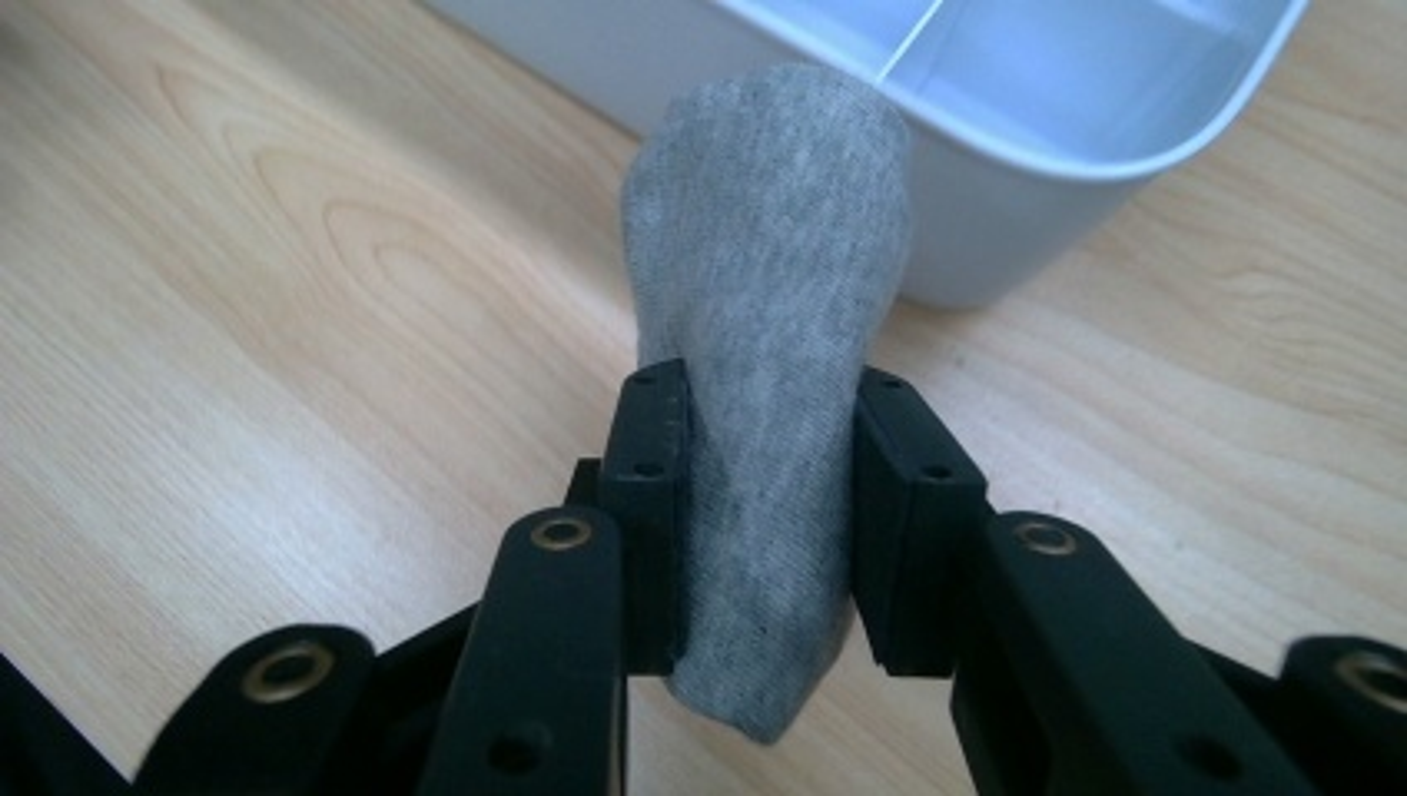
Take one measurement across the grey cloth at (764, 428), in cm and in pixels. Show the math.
Real span ~ 8.4 cm
Edge pixels: (764, 71), (764, 741)
Apparent span = 741 - 71 = 670 px
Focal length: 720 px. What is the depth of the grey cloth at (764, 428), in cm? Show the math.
Distance from the camera = focal length * real span / apparent span = 720 * 8.4 / 670 = 9.0 cm
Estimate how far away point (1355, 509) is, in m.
0.191
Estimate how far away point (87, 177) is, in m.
0.215
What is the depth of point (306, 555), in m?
0.187
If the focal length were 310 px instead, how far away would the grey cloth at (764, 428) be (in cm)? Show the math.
Distance from the camera = focal length * real span / apparent span = 310 * 8.4 / 670 = 3.9 cm
